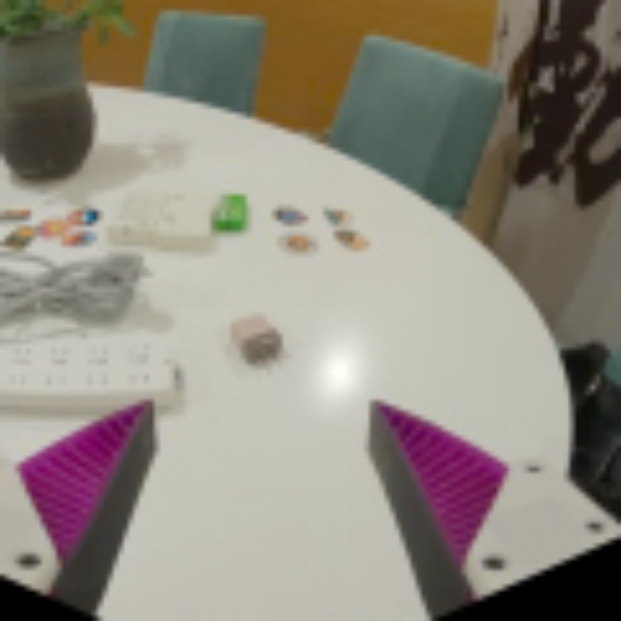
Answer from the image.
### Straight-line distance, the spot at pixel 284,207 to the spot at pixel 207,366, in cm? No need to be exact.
36 cm

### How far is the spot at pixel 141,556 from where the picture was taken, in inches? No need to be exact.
12 in

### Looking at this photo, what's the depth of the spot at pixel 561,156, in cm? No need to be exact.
115 cm

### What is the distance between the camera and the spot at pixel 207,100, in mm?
1469 mm

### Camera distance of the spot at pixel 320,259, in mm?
636 mm

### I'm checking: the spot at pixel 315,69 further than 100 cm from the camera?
Yes

